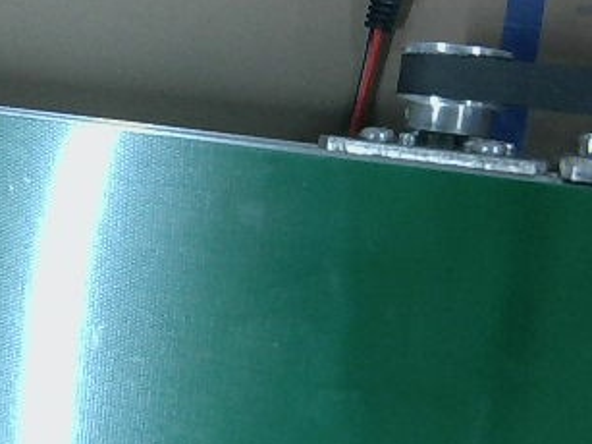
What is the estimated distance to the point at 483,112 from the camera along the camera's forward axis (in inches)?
8.75

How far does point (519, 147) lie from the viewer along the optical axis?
0.841ft

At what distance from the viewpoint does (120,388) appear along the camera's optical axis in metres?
0.219

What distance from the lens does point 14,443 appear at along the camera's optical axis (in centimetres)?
22.6

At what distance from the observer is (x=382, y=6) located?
10.00 inches

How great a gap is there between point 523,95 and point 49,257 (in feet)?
0.396

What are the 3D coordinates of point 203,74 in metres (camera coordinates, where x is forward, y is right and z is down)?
(0.274, -0.029, -0.046)

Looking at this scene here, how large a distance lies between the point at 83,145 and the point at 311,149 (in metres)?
0.057

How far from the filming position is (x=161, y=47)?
0.904 feet

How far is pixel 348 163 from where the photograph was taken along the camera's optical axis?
0.202m

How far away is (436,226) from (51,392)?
0.105 meters

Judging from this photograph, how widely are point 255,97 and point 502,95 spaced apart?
8.4 cm

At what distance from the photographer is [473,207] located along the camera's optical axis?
7.78 inches

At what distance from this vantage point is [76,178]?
216 mm

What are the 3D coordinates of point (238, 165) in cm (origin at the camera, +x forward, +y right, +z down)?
(20.7, -1.4, -1.3)

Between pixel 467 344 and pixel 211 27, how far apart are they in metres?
0.128

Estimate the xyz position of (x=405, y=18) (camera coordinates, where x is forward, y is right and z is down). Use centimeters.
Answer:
(26.0, 3.1, -5.9)

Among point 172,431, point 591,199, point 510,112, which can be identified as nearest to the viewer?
point 591,199

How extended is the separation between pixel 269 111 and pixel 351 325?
0.292 ft

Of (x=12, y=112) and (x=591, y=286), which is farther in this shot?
(x=12, y=112)

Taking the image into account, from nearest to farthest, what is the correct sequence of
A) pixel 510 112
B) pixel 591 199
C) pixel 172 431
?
pixel 591 199 → pixel 172 431 → pixel 510 112

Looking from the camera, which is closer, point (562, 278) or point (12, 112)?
point (562, 278)
